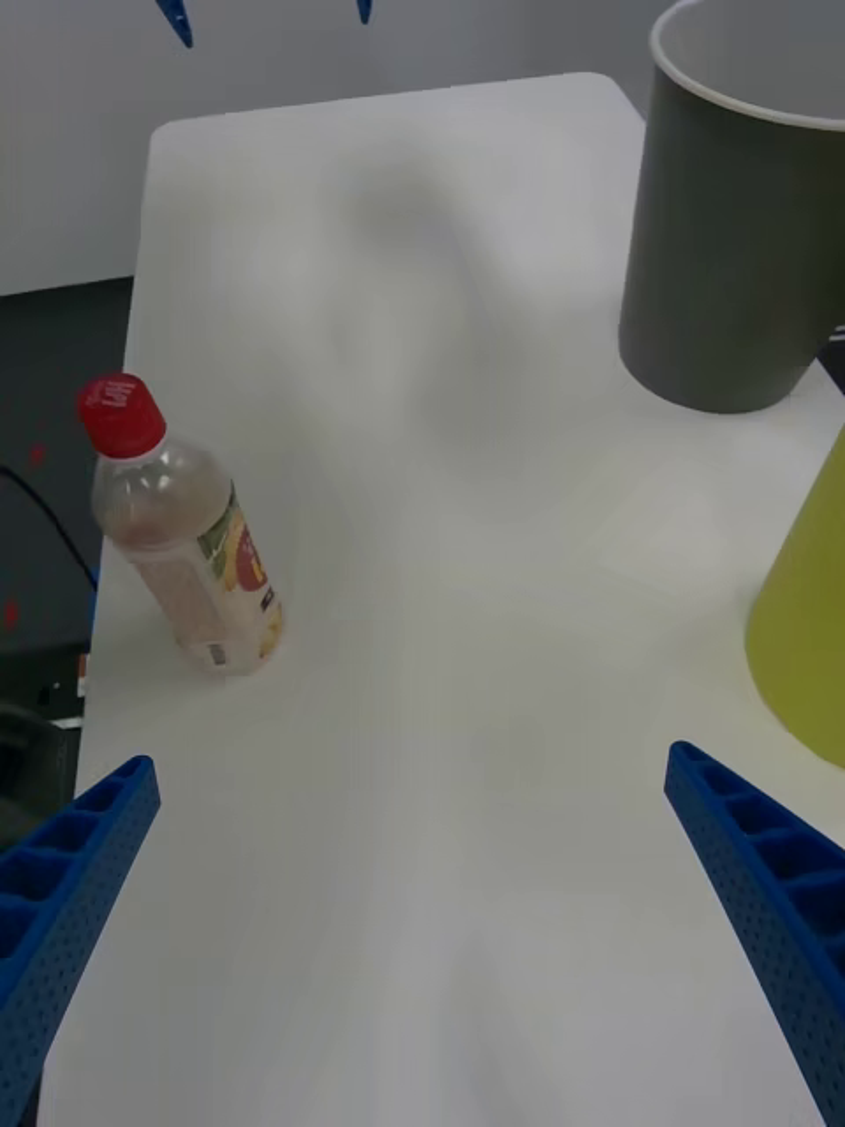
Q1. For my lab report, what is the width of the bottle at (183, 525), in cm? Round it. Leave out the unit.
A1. 6

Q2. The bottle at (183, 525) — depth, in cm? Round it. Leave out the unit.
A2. 33

